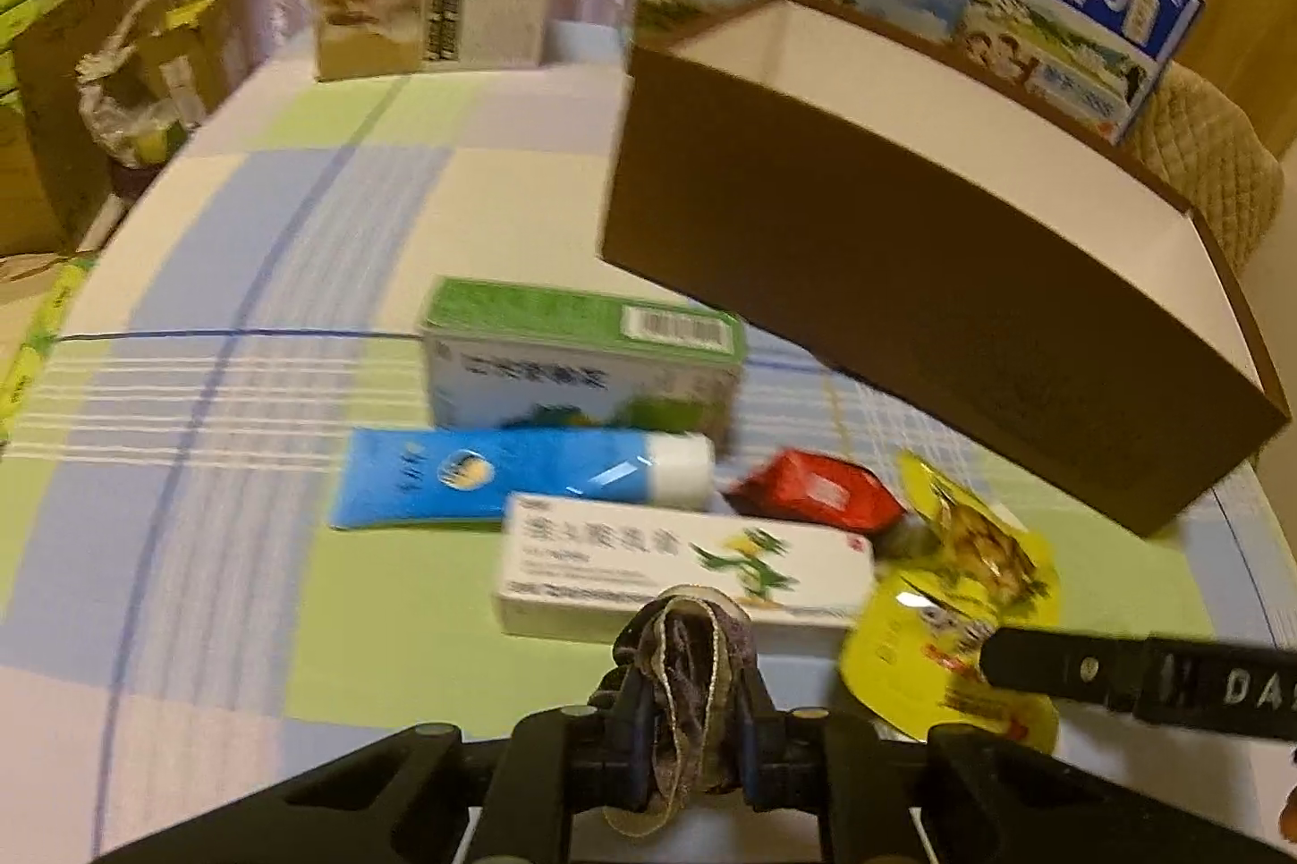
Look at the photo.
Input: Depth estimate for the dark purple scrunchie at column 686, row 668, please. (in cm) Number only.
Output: 13
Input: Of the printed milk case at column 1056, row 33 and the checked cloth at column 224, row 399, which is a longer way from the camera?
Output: printed milk case
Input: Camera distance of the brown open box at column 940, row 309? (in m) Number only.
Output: 0.27
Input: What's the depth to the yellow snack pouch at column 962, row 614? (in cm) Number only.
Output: 21
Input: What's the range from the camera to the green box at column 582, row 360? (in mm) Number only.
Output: 225
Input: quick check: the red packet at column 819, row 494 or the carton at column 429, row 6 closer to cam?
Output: red packet
